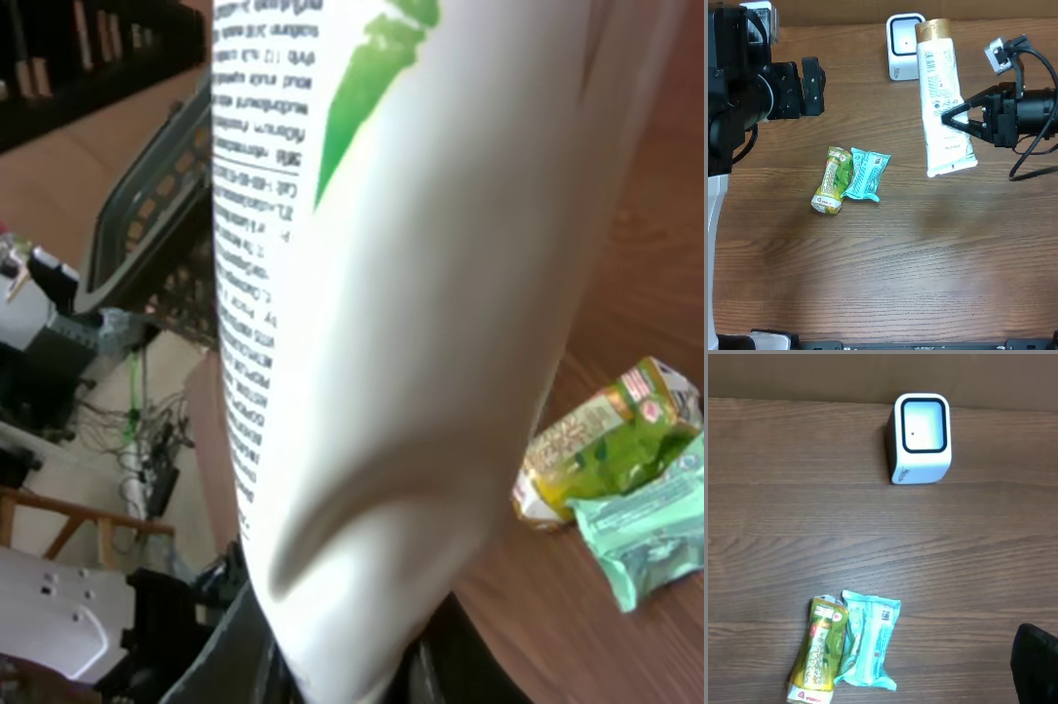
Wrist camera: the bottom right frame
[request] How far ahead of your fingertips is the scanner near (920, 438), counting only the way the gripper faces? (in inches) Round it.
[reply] roughly 17 in
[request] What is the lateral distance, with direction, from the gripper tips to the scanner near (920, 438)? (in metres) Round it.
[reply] right: 0.12 m
